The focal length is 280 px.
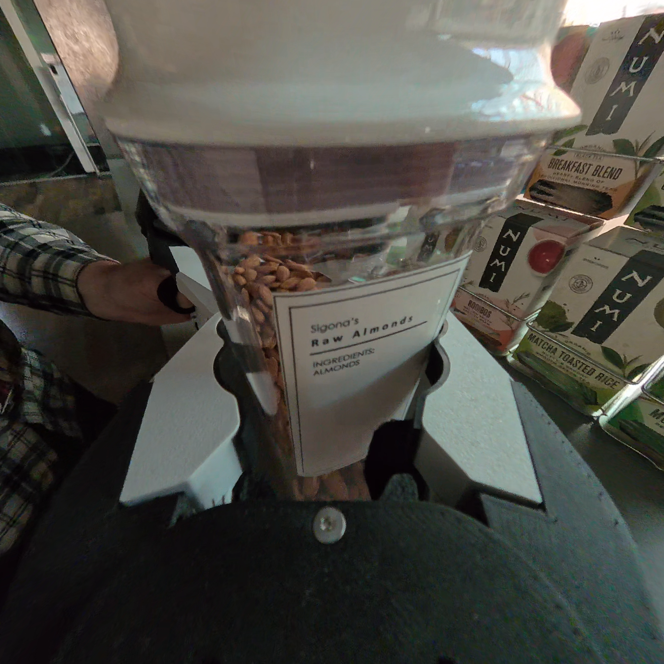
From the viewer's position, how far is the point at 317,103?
0.04m

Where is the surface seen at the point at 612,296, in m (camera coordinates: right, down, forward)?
(0.220, -0.028, 0.218)

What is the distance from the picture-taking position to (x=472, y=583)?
43mm

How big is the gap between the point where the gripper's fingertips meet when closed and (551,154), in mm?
301

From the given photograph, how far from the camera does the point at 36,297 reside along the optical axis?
1.013 feet

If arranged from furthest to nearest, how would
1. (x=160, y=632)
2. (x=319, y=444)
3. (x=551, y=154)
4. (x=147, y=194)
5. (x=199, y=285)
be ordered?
(x=551, y=154)
(x=199, y=285)
(x=319, y=444)
(x=147, y=194)
(x=160, y=632)

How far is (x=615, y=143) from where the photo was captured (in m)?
0.24

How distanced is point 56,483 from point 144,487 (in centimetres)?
54.9

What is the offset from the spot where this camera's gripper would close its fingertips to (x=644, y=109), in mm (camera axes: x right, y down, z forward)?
(249, -162, 70)

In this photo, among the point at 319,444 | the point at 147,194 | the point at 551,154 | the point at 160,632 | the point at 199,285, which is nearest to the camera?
the point at 160,632

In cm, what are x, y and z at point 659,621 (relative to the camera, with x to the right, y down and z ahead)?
(19.8, 17.5, 16.8)

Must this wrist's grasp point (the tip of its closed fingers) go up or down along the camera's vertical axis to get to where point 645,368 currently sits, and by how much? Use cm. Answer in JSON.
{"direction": "down", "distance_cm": 4.4}

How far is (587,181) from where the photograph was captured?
10.37 inches

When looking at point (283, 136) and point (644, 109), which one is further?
point (644, 109)

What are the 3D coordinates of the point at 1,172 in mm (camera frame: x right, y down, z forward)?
(-5411, -2616, 4557)

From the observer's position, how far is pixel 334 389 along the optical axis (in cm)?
9.6

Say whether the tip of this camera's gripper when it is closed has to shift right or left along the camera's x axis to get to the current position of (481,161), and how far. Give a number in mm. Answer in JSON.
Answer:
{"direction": "right", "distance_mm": 30}

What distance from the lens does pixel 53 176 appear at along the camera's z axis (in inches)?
192.10

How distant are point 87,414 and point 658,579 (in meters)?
0.73

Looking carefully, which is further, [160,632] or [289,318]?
[289,318]

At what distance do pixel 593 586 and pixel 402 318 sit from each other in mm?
64

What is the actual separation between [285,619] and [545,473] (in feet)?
0.19

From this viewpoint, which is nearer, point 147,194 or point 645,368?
point 147,194

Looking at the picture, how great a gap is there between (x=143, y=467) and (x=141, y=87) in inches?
2.88

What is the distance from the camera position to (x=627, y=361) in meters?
0.23

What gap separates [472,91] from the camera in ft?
0.17

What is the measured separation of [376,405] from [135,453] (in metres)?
0.08
